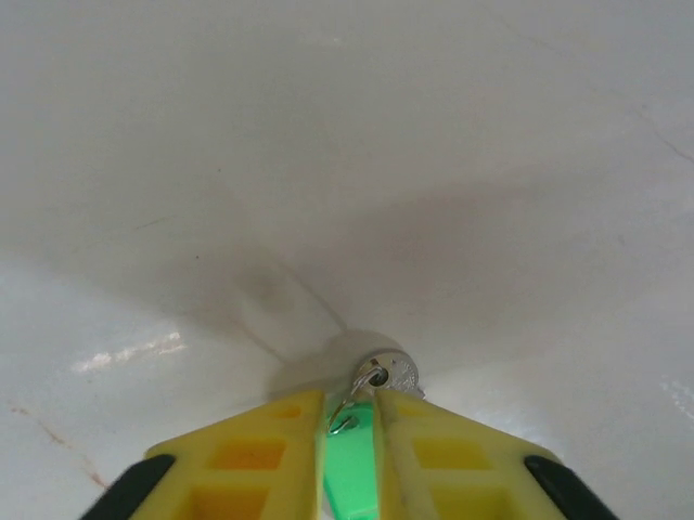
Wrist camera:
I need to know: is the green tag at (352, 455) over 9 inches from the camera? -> No.
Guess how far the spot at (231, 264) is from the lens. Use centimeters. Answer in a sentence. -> Measured from the camera, the spot at (231, 264) is 8.6 centimeters away.
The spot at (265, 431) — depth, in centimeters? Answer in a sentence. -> The camera is separated from the spot at (265, 431) by 7.2 centimeters.
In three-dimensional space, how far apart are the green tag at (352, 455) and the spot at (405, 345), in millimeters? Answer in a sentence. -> The actual distance between the green tag at (352, 455) and the spot at (405, 345) is close to 30 millimeters.
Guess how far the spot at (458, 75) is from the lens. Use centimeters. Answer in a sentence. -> The estimated depth of the spot at (458, 75) from the camera is 8.0 centimeters.
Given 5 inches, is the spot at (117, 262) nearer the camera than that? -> Yes.
